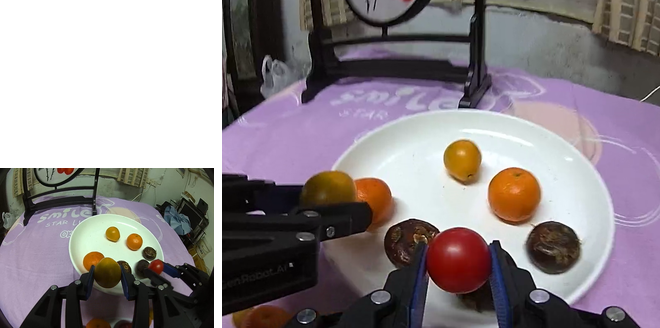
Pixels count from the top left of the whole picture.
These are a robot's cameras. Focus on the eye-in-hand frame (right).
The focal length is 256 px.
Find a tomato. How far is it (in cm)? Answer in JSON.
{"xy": [459, 260], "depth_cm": 9.8}
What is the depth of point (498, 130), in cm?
29.3
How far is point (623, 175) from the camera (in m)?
0.25
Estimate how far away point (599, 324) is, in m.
0.06
